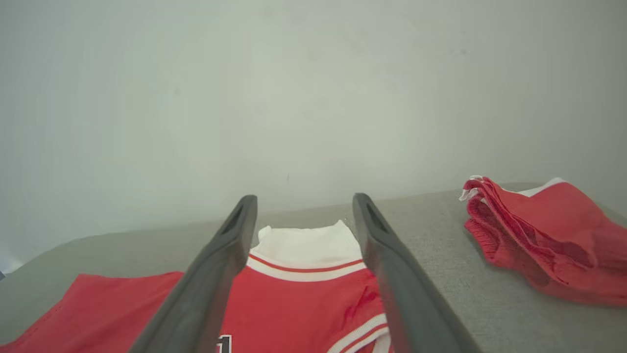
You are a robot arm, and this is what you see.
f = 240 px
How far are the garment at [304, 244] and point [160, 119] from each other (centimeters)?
47.2
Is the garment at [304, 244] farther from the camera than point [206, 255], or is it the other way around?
garment at [304, 244]
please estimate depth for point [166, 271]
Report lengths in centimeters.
33.1
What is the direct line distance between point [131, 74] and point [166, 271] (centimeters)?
45.1
